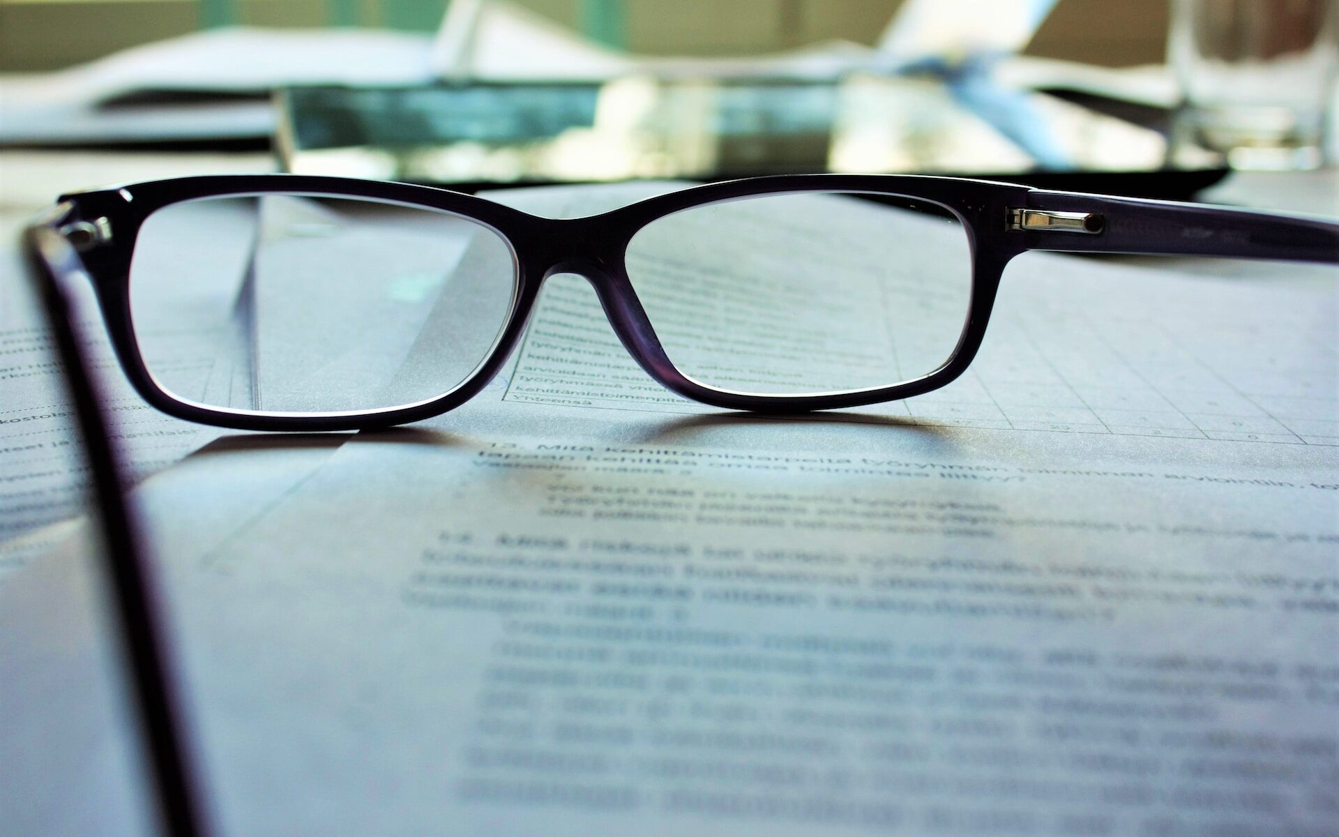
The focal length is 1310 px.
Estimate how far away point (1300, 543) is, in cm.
13.5
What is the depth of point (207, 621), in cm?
11.9
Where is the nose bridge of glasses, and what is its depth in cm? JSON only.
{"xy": [570, 248], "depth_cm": 16.7}
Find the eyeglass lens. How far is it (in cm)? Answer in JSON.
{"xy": [315, 301], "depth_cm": 19.0}
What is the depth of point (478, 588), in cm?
12.4
